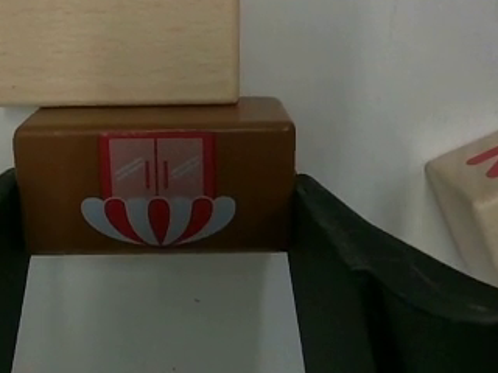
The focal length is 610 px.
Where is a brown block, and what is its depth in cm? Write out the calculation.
Position in the image: (175, 176)
Endpoints: (18, 177), (293, 174)
Size in the image = √((293 − 18)² + (177 − 174)²) = 275 px
Real size ≈ 5.9 cm
Depth = focal length × real size / size in the image = 610 × 5.9 / 275 = 13.1 cm
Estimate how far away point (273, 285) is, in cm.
16.6
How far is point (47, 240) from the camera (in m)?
0.133
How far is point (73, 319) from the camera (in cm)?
17.0
